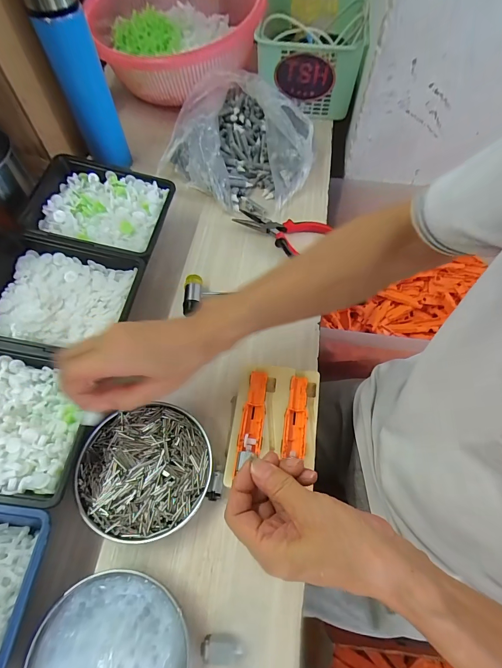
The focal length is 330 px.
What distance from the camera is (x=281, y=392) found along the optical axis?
0.37 m

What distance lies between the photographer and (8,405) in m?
0.32

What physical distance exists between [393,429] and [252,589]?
229 mm

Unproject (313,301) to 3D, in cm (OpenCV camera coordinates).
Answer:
(6.2, -2.8, 32.9)

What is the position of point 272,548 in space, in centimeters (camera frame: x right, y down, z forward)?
(1.5, 14.8, 20.8)

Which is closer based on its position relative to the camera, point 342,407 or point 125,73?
point 342,407

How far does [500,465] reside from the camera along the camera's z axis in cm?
26.4

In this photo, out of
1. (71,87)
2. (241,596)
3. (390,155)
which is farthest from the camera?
(390,155)

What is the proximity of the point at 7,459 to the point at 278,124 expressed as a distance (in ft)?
1.87

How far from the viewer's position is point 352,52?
0.59 metres

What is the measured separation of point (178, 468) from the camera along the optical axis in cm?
32.5

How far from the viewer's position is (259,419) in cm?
34.8

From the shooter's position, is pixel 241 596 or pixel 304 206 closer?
pixel 241 596

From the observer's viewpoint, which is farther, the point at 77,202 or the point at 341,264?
the point at 77,202

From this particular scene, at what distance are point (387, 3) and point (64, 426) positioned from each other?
2.142 ft

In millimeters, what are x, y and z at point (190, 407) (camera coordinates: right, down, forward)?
(-69, 88, 374)

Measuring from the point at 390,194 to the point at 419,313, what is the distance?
9.86 inches

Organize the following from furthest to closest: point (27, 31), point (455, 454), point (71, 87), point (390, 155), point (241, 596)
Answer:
1. point (390, 155)
2. point (71, 87)
3. point (27, 31)
4. point (455, 454)
5. point (241, 596)

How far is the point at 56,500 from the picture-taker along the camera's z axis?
27.9 centimetres

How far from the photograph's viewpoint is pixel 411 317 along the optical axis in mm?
720

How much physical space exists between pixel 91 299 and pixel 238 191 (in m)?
0.29

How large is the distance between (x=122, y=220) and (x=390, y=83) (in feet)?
1.51

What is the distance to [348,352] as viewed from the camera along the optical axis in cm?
59.0
